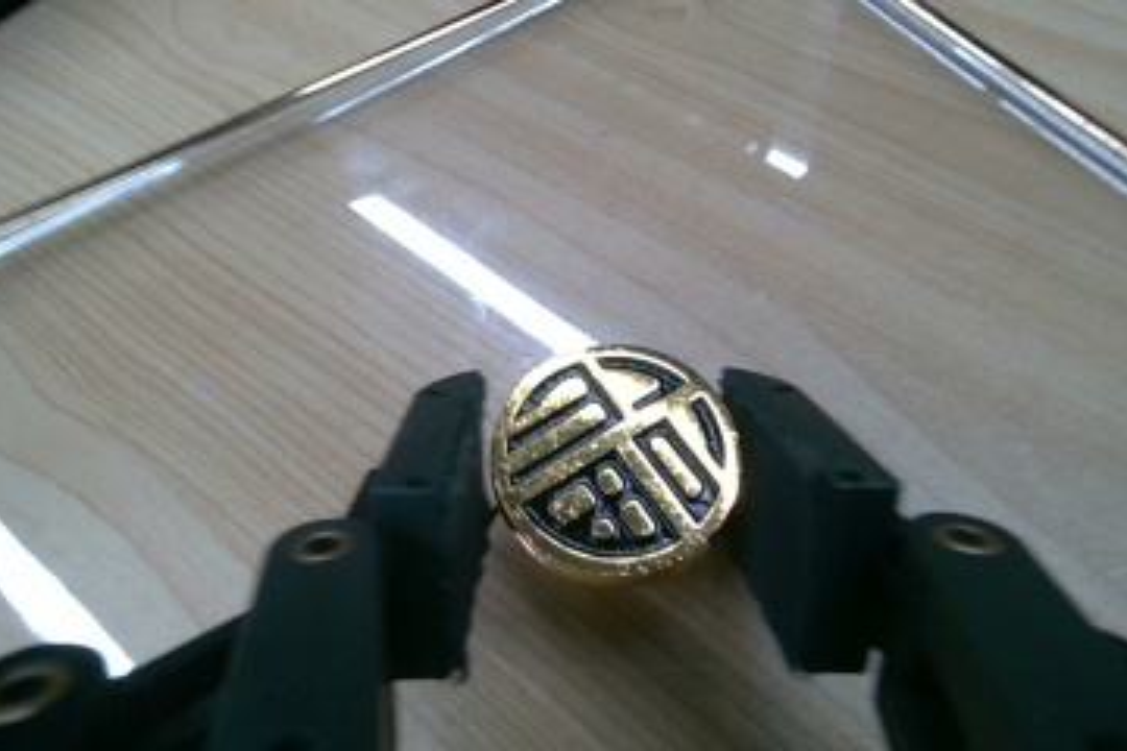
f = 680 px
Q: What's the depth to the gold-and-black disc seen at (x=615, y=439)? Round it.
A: 8 cm.
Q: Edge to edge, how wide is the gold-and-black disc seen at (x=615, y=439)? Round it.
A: 3 cm.
